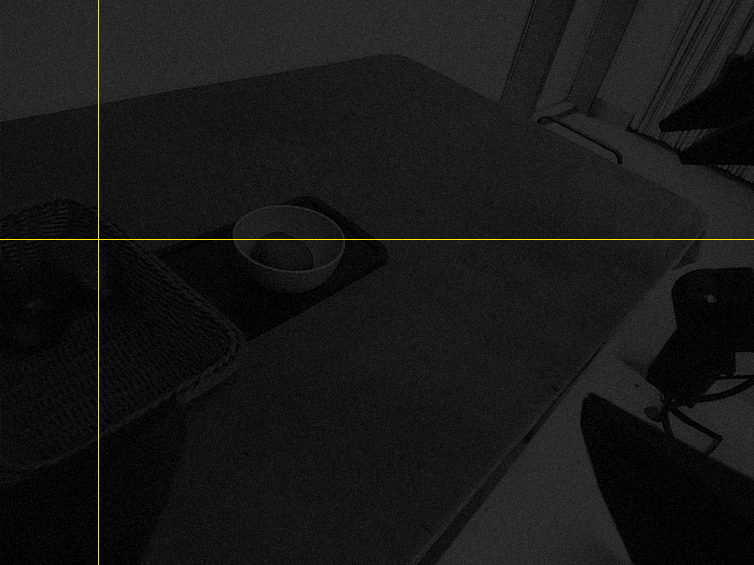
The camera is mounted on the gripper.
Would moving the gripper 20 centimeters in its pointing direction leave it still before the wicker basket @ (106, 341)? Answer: yes
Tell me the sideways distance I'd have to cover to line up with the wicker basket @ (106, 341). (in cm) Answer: left by 25.5
